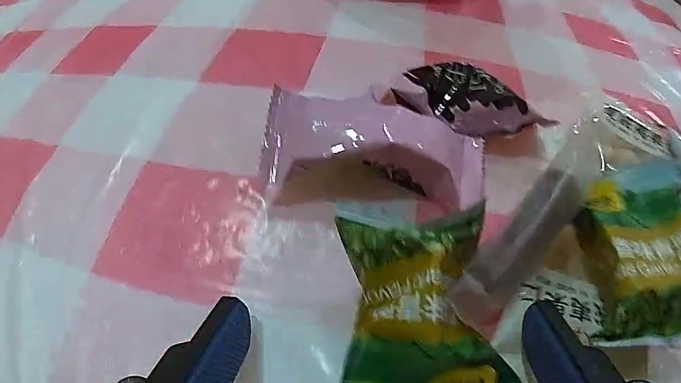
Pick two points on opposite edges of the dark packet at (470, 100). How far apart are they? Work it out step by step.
Actual size ≈ 5.7 cm
Endpoints: (407, 70), (526, 127)
Size in pixels = sqrt((526 - 407)^2 + (127 - 70)^2) = 132 px
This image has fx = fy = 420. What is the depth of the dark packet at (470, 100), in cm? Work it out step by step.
Distance from the camera = focal length * actual size / size in pixels = 420 * 5.7 / 132 = 18.1 cm
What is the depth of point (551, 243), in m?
0.113
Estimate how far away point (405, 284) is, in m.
0.109
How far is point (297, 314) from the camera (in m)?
0.124
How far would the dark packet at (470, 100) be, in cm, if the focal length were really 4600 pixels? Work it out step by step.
Distance from the camera = focal length * actual size / size in pixels = 4600 * 5.7 / 132 = 198.6 cm
